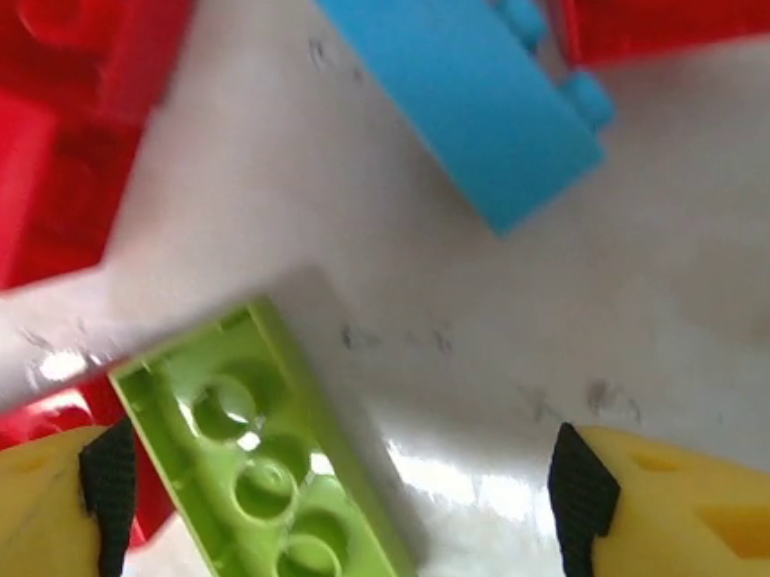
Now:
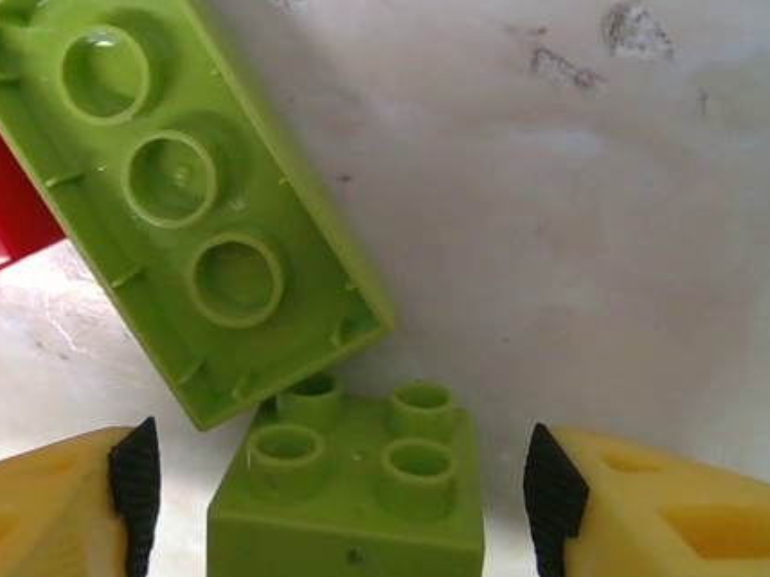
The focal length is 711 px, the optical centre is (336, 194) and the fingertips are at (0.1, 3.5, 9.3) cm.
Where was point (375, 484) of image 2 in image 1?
out of view
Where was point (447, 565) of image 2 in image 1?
out of view
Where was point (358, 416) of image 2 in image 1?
out of view
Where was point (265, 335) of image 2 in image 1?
out of view
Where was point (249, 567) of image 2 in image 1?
out of view
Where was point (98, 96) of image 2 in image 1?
[216, 424]
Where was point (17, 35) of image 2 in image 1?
[164, 379]
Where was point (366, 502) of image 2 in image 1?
out of view
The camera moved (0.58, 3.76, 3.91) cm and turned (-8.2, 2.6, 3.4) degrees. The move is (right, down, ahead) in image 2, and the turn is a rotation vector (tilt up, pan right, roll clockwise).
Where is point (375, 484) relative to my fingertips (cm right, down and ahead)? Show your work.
Match in image 1: out of view, so can't triangulate
Depth ≈ 8.6 cm
Right of the camera = (x - centre x) * depth / focal length = (375 - 336) * 8.6 / 711 = 0.5 cm
Down from the camera = (y - centre y) * depth / focal length = (484 - 194) * 8.6 / 711 = 3.5 cm
Offset = (right, down, depth) - fingertips = (0.5, 3.5, 8.6) - (0.1, 3.5, 9.3) = (0.4, 0.0, -0.7) cm
Between the fingers? yes
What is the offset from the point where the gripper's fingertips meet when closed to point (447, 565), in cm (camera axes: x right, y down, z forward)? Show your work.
Match in image 1: out of view, so can't triangulate
Depth ≈ 7.8 cm
Right of the camera = (x - centre x) * depth / focal length = (447 - 336) * 7.8 / 711 = 1.2 cm
Down from the camera = (y - centre y) * depth / focal length = (565 - 194) * 7.8 / 711 = 4.1 cm
Offset = (right, down, depth) - fingertips = (1.2, 4.1, 7.8) - (0.1, 3.5, 9.3) = (1.1, 0.6, -1.5) cm
Between the fingers? yes
